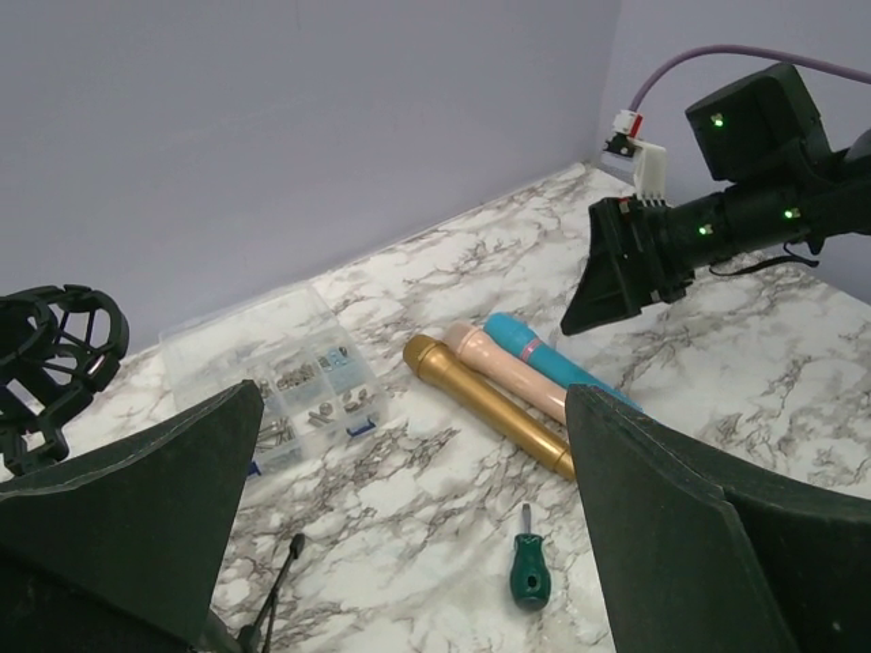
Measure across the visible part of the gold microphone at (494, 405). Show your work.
Physical span ~ 3.4 cm
Endpoints: (484, 421), (502, 394)
Span in pixels = sqrt((502 - 484)**2 + (421 - 394)**2) = 32 px
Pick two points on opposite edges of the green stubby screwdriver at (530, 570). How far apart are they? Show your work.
Physical span ~ 9.4 cm
Endpoints: (530, 506), (530, 610)
Span in pixels = 610 - 506 = 104 px
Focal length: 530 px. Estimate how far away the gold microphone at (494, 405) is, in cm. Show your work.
Distance = focal length * physical span / span in pixels = 530 * 3.4 / 32 = 56.3 cm
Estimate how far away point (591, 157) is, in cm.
100.4
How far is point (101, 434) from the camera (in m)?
0.58
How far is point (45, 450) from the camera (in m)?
0.21
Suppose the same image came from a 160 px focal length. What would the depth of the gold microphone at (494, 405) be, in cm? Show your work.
Distance = focal length * physical span / span in pixels = 160 * 3.4 / 32 = 17.0 cm
